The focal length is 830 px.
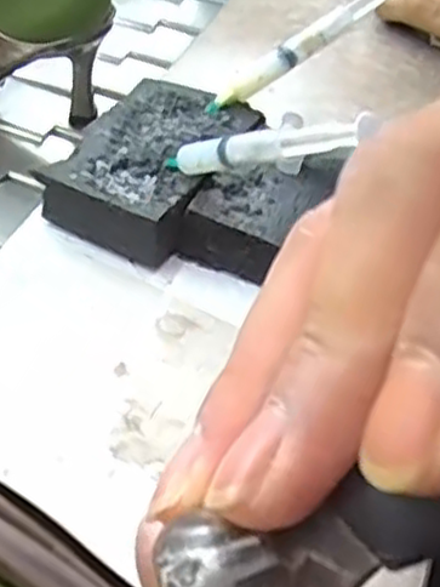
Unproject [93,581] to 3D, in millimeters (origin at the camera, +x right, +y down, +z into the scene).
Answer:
(-17, 38, 112)

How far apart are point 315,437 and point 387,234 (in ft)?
0.095

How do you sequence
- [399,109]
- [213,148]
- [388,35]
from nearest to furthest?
[213,148] < [399,109] < [388,35]

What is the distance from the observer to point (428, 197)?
0.115 metres

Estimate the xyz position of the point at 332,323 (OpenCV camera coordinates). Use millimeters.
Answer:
(15, 4, 114)

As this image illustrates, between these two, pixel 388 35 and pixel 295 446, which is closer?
pixel 295 446

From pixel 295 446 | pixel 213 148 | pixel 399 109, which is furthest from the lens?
pixel 399 109

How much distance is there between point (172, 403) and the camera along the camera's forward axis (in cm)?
39.0

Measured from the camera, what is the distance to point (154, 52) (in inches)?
28.22

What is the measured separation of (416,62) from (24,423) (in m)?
0.424

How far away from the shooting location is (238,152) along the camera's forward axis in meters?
0.412

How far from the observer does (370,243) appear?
4.55 inches

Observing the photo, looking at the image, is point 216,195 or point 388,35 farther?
point 388,35

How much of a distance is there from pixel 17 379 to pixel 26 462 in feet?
0.181

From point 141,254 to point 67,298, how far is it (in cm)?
4.6

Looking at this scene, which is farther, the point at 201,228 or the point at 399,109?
the point at 399,109

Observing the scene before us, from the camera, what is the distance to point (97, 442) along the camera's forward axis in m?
0.372

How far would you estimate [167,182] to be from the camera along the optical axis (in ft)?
1.483

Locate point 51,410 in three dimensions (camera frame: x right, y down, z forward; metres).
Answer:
(-0.078, 0.054, 0.384)

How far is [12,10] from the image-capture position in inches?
21.27

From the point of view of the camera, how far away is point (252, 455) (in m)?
0.111

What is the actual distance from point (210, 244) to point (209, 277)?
0.020 m

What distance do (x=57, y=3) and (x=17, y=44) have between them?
0.040m
